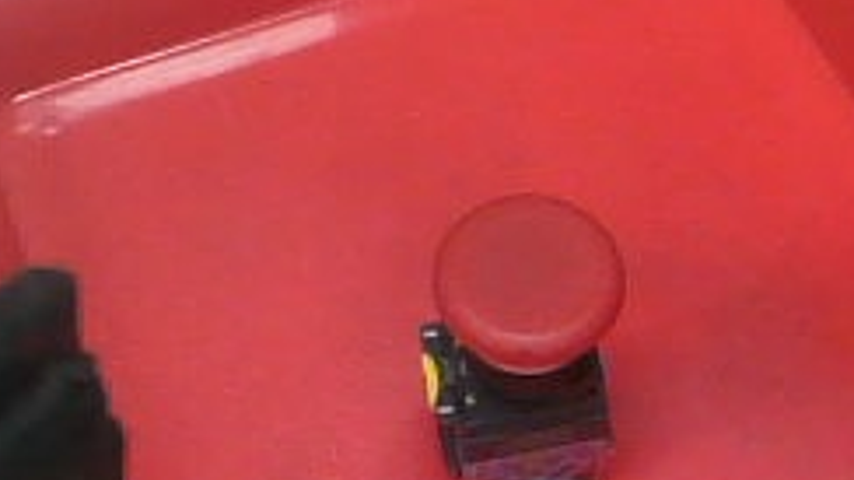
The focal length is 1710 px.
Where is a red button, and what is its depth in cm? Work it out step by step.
Pixel: (526, 268)
Edges: (465, 218), (591, 345)
Span in pixels = sqrt((591 - 465)^2 + (345 - 218)^2) = 179 px
True span: about 3.6 cm
Depth = focal length * true span / span in pixels = 1710 * 3.6 / 179 = 34.4 cm
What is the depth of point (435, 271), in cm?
34.0
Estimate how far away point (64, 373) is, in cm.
9.8
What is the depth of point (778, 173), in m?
0.45
